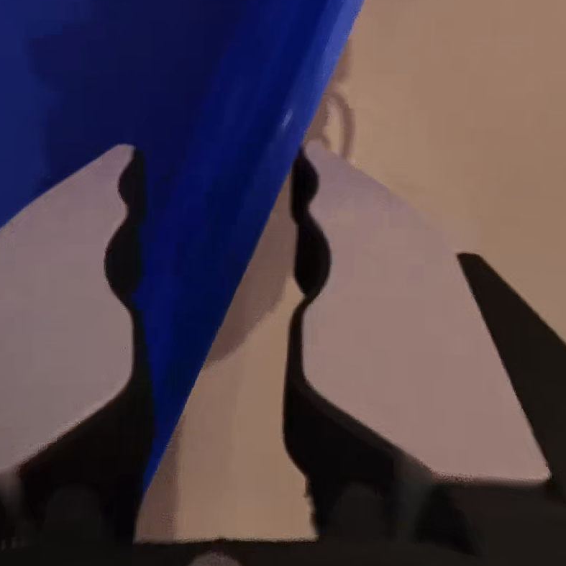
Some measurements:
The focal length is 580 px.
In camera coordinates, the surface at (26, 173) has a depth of 0.195 m.
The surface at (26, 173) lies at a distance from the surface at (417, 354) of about 0.165 m.
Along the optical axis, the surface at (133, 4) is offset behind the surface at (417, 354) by 0.088 m.
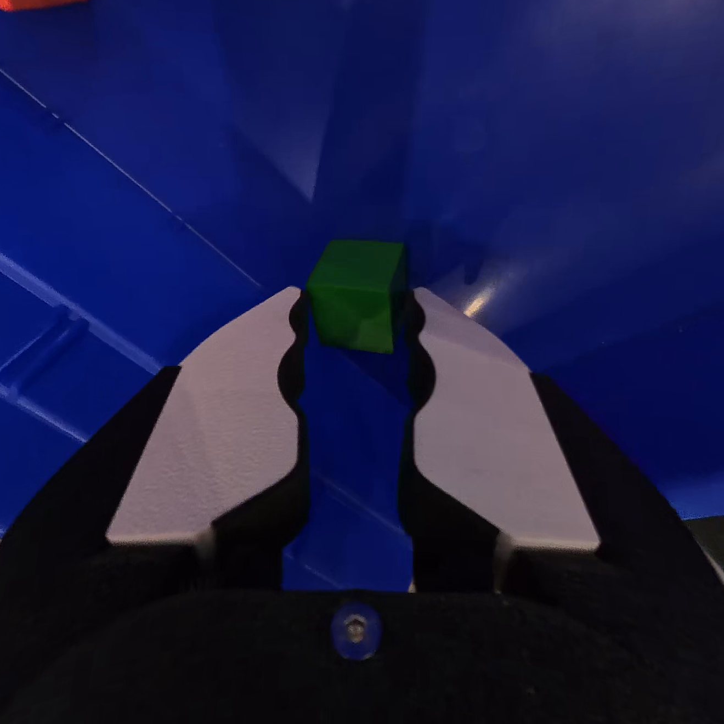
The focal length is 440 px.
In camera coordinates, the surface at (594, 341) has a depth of 0.146 m.
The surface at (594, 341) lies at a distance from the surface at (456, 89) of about 0.092 m.
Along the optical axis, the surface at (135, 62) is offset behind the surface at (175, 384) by 0.026 m.
